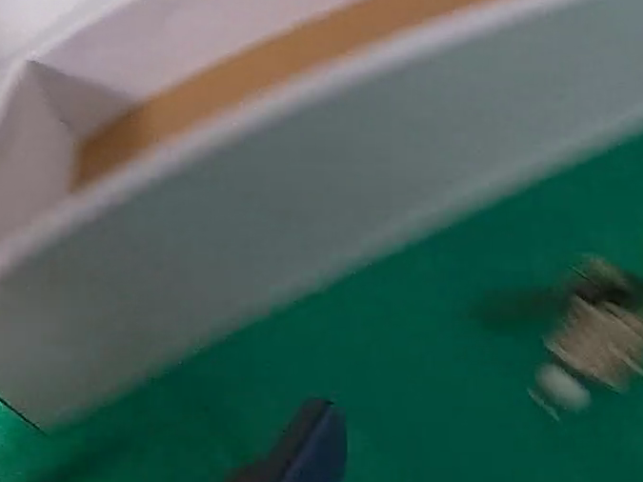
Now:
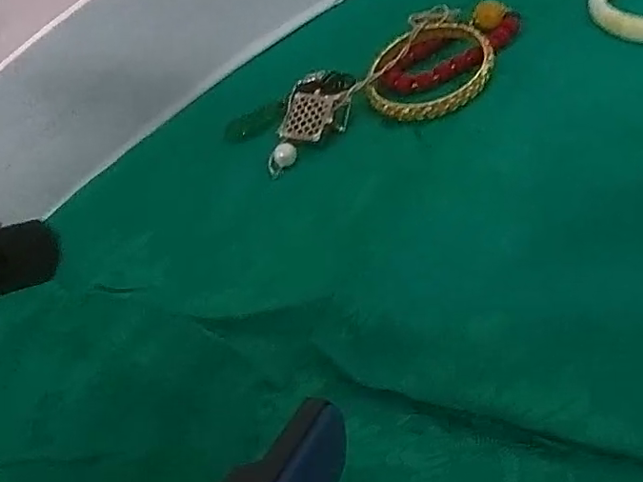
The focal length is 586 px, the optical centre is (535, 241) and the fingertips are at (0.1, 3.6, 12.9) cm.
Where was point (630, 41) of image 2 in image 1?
out of view
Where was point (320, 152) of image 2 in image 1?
[613, 402]
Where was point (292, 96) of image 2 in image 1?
[570, 296]
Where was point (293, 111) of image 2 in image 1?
[575, 325]
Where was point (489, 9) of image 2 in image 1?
out of view
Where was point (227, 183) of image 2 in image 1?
[477, 398]
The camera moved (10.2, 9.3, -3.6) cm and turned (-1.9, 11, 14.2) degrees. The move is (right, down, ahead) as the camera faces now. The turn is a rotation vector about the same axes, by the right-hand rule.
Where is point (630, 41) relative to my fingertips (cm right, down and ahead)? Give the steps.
Match in image 1: out of view, so can't triangulate
Depth ≈ 29.5 cm
Right of the camera ≈ 5.0 cm
Down from the camera ≈ -10.6 cm
From the fingertips = (right, down, depth) - fingertips = (5.0, -10.6, 29.5) - (0.1, 3.6, 12.9) = (4.9, -14.2, 16.6) cm
Between the fingers? no
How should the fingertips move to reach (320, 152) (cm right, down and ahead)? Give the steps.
Match in image 1: (613, 402)
Lens distortion: large, but it has little effect on this depth
Without the rotation = (613, 402) rotated by (1.9, -11, -14.2) degrees = (535, 370)
Disparity in y = 370 - 152 = 218 px
Pixels from centre = 370 - 241 = 129 px
Depth = (focal length × move down - pixels from centre × move ahead) / disparity = (586 × 9.3 - 129 × (-3.6)) / 218 = (5449.8 - (-464.4)) / 218 = 5914.2 / 218 = 27.1 cm
Right of the camera ≈ -10.5 cm
Down from the camera ≈ -4.3 cm
From the fingertips = (right, down, depth) - fingertips = (-10.5, -4.3, 27.1) - (0.1, 3.6, 12.9) = (-10.6, -7.9, 14.2) cm
Between the fingers? no
